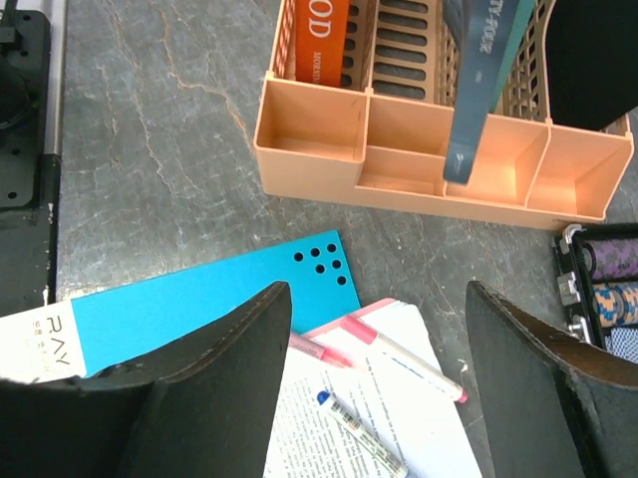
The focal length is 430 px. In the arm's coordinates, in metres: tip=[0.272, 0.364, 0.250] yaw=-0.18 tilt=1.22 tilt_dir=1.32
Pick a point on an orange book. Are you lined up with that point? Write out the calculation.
Orange book: pixel (327, 25)
Spot straight below the gripper: (325, 345)
Gap right in the picture ~ -0.018 m
Gap up in the picture ~ 0.231 m
Picture right, in the arm's axes = (cos(yaw), sin(yaw)) = (cos(-0.18), sin(-0.18)) = (0.984, -0.179)
Picture up, in the arm's axes = (-sin(yaw), cos(yaw)) = (0.179, 0.984)
Move = gap right * picture right + gap up * picture up = -0.018 * (0.984, -0.179) + 0.231 * (0.179, 0.984) = (0.024, 0.231) m
Target = tip + move = (0.272, 0.364) + (0.024, 0.231) = (0.296, 0.595) m
Length of the move = sqrt(0.024**2 + 0.231**2) = 0.232 m
Lined up (within 0.02 m)? 0.232 >= 0.02, so no
